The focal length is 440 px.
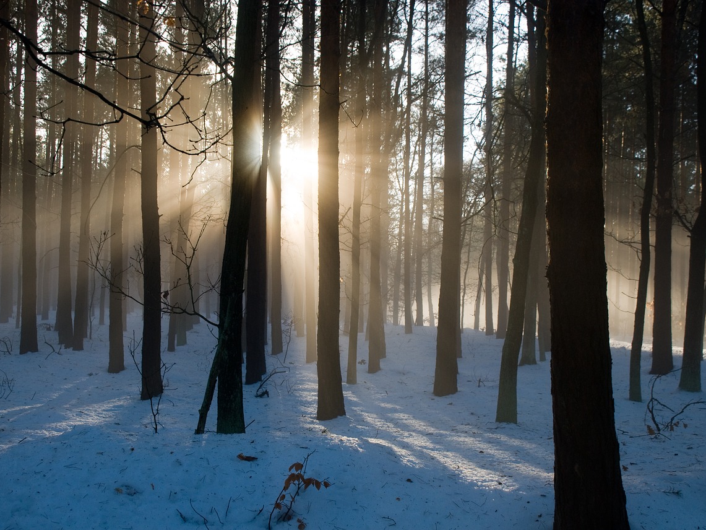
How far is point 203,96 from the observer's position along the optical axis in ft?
67.9

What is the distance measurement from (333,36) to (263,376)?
931 cm

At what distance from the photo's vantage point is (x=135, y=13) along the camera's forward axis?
1262 centimetres

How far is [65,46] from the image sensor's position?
15.5 meters

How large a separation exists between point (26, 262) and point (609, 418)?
58.1 feet

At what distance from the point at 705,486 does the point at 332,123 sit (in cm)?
733

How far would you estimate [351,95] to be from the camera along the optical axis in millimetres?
15127

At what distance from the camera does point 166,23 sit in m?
4.62

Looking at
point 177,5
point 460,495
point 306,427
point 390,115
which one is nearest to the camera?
point 460,495

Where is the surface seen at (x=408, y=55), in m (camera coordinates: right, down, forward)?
(2.51, -9.50, 20.27)

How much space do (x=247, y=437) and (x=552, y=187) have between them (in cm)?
493

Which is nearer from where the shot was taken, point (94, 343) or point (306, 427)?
point (306, 427)

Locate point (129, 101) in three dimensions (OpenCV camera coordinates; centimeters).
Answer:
(-764, -557, 1491)

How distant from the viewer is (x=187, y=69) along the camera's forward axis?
3556mm

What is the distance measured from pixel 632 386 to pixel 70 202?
19.5 metres

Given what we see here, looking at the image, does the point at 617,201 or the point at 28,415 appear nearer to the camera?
the point at 28,415

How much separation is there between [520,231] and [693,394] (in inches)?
271

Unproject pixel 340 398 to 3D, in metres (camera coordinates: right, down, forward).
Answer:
(-0.24, 2.52, 8.39)

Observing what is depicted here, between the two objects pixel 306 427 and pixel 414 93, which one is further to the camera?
pixel 414 93

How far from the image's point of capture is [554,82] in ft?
13.5

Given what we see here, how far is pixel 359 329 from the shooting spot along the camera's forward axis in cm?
2853

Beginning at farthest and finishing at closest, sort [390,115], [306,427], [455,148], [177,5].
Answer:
[390,115], [177,5], [455,148], [306,427]

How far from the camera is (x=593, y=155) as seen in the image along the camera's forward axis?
4002 millimetres
